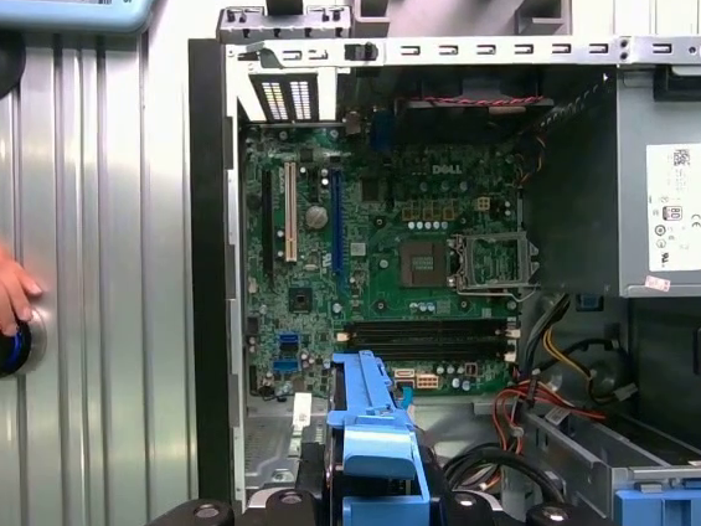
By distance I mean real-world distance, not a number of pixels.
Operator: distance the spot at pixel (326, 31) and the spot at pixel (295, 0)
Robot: 2.9 centimetres
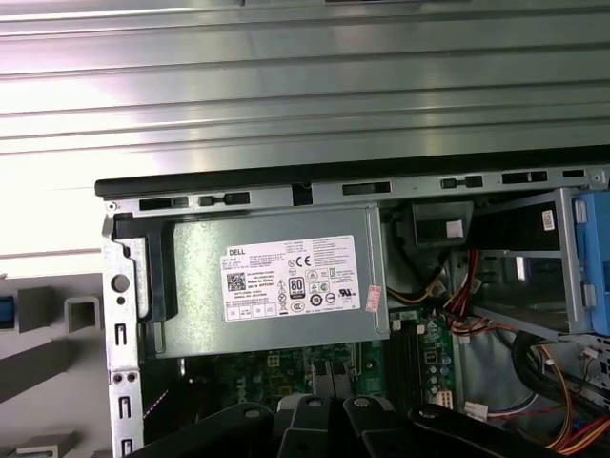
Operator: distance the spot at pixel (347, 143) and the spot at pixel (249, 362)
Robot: 23.3 centimetres
